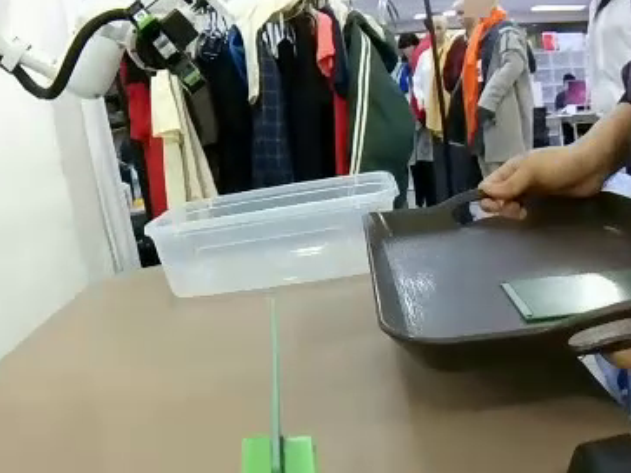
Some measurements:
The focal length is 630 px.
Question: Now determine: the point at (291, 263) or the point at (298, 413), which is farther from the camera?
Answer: the point at (291, 263)

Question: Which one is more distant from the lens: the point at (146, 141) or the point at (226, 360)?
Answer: the point at (146, 141)

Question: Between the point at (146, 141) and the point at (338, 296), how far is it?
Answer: 157 cm

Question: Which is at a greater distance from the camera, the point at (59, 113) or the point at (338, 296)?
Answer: the point at (59, 113)

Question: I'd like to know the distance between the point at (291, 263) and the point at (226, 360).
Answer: 23 cm

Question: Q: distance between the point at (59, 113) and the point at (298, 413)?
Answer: 177 cm

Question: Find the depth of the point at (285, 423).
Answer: 43 cm

